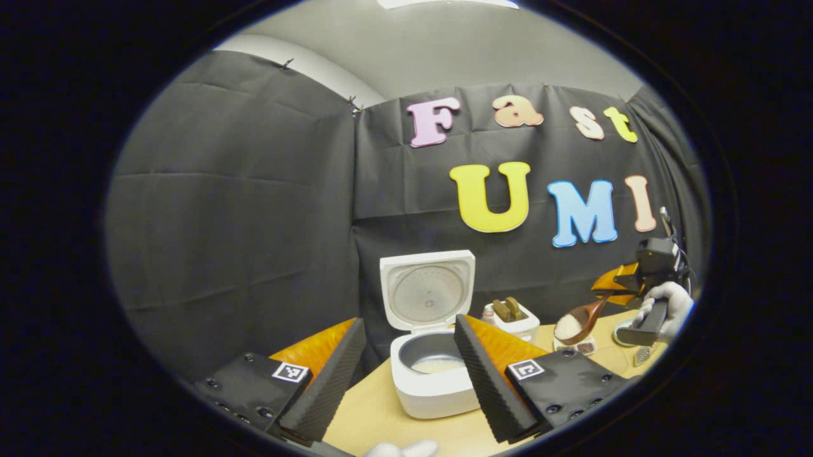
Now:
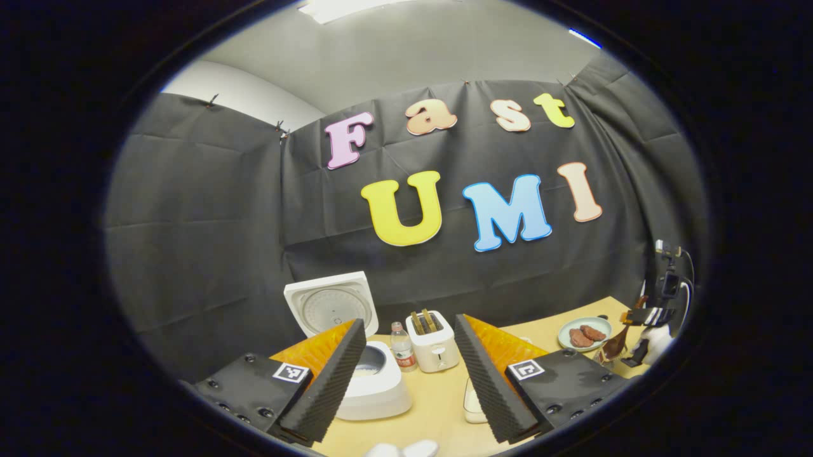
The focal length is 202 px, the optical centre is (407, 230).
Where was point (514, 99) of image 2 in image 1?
[588, 108]
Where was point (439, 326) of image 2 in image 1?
[524, 315]
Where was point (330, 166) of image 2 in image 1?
[414, 144]
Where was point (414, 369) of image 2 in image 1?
hidden
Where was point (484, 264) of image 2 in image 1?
[559, 260]
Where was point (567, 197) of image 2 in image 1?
[631, 207]
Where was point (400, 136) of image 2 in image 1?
[489, 125]
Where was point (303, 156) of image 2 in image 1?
[381, 131]
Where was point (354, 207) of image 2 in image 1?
[439, 188]
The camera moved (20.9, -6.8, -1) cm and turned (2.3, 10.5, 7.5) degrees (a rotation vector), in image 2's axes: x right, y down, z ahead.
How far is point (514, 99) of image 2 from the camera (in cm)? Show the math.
Same point in image 1: (588, 108)
Lens distortion: too large to triangulate
Estimated depth ≈ 75.6 cm
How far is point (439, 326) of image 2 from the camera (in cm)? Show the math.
Same point in image 1: (524, 315)
Lens distortion: too large to triangulate
Estimated depth ≈ 60.4 cm
